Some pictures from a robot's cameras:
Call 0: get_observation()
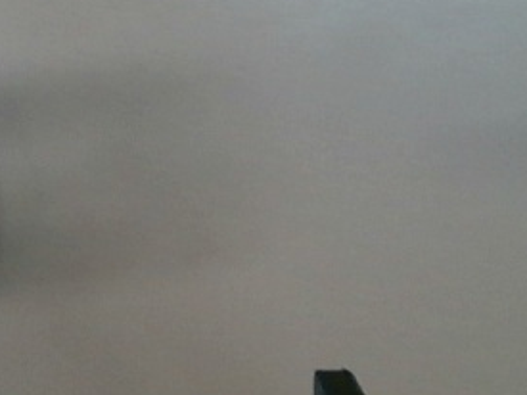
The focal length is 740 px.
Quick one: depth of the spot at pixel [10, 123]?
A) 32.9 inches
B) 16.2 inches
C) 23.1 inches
B
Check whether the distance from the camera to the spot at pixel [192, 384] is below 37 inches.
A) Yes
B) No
A
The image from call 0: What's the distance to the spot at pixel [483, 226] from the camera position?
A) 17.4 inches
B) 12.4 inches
A
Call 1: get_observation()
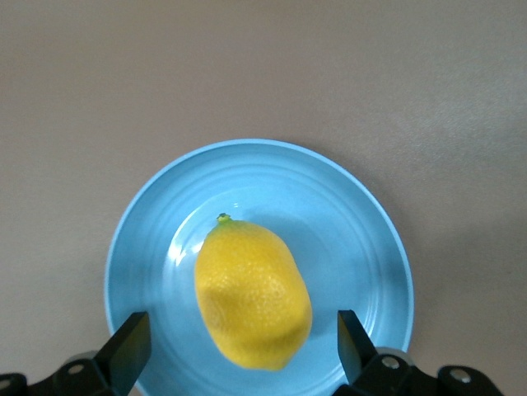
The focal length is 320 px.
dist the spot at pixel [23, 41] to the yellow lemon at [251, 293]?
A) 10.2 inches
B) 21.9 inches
A
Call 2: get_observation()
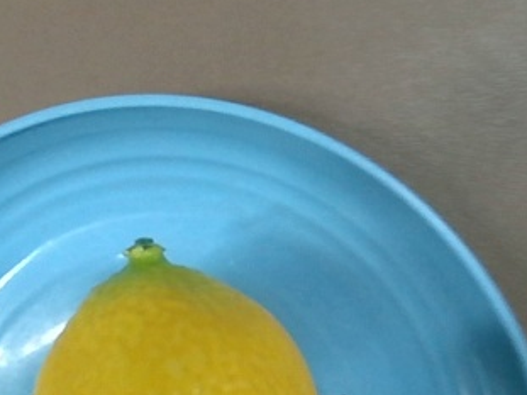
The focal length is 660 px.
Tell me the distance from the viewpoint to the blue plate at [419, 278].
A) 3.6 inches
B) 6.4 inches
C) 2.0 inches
B
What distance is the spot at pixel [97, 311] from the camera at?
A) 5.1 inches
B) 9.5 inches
A
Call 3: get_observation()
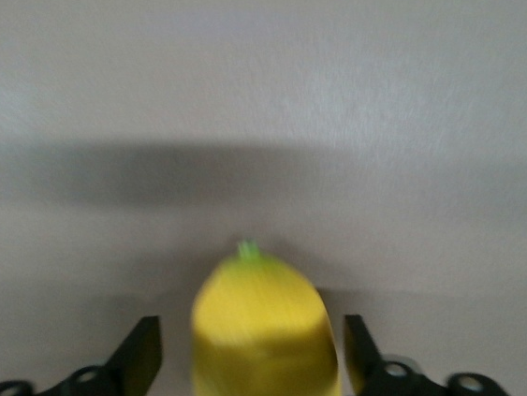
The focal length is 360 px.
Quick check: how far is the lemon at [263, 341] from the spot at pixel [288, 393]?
0.8 inches
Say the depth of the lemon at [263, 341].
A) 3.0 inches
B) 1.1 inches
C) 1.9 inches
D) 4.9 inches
D
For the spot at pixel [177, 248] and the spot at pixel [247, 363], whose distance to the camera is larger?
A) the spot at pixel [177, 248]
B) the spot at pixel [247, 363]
A
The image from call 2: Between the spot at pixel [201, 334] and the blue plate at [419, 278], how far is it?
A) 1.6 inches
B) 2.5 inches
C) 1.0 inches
B
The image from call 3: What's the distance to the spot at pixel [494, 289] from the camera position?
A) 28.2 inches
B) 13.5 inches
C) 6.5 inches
C
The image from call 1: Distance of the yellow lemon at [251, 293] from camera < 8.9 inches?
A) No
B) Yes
B
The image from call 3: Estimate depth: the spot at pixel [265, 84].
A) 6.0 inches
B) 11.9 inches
A
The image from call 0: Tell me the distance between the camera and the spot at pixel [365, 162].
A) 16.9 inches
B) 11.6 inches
A
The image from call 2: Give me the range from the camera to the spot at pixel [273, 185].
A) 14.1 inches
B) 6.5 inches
B
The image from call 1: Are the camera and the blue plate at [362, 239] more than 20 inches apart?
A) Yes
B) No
B
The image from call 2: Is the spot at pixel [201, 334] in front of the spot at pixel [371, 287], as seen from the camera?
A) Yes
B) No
A
